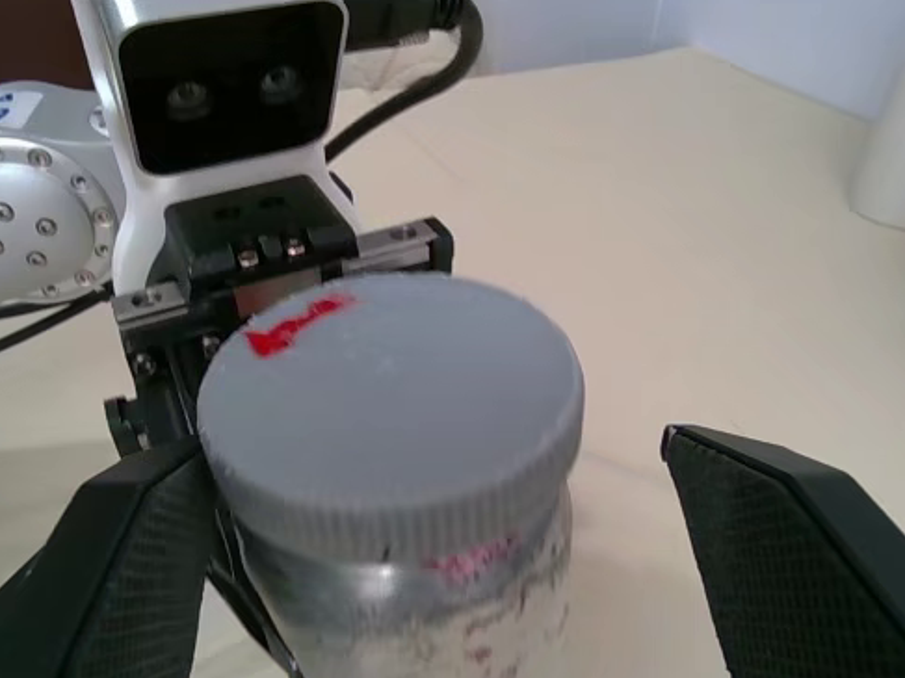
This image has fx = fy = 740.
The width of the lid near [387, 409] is 5 centimeters.
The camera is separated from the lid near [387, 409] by 9 centimeters.
